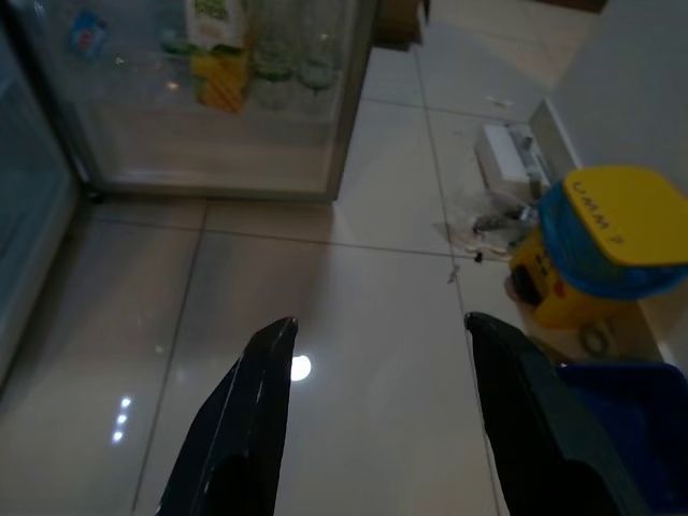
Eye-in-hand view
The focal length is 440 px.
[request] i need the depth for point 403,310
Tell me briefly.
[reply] Close to 85.5 centimeters.
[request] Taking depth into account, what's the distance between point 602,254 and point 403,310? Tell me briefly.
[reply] roughly 35.4 centimeters
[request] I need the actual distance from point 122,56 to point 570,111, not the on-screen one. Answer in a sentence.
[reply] That's roughly 98.5 centimeters.
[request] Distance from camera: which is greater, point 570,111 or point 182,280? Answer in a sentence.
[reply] Point 570,111 is farther.
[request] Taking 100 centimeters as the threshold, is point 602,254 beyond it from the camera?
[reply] Nope
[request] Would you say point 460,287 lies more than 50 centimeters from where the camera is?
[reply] Yep
